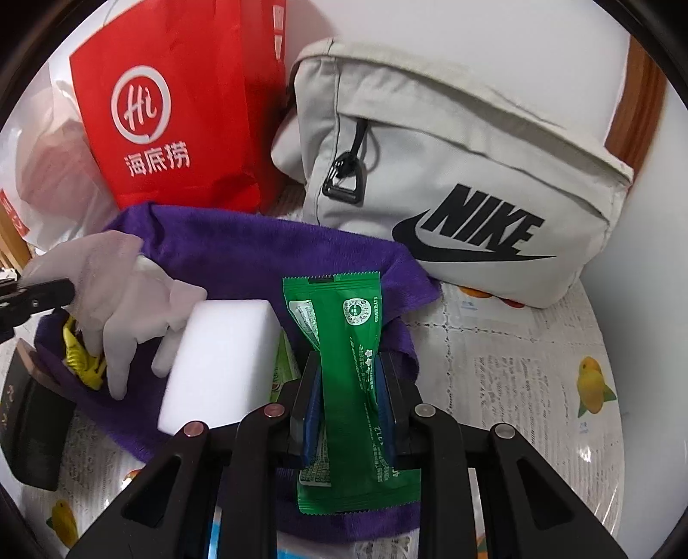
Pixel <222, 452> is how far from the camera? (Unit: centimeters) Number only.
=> 6.2
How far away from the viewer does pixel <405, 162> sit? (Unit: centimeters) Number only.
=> 16.2
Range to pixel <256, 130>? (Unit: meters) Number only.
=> 0.197
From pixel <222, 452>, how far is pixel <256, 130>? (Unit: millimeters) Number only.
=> 241
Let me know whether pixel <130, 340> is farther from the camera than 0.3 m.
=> nope
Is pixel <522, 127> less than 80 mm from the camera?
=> nope
